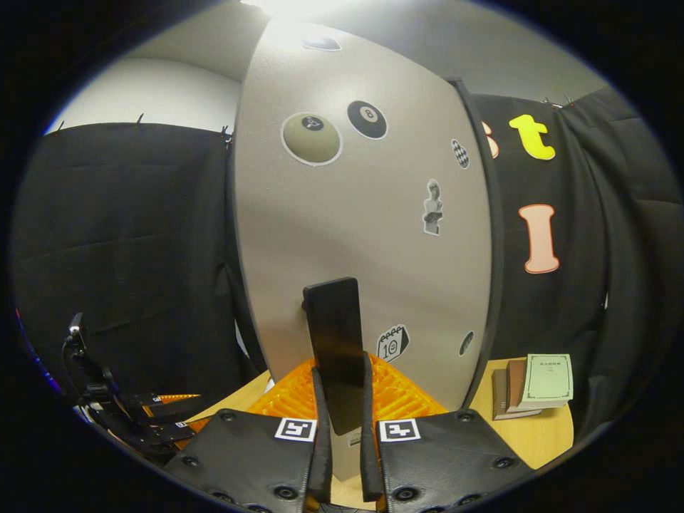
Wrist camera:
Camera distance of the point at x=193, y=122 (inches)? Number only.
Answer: 28.1
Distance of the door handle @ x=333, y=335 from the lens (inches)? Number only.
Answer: 4.4
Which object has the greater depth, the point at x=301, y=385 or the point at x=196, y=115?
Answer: point at x=196, y=115
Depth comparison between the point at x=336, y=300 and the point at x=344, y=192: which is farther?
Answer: point at x=344, y=192
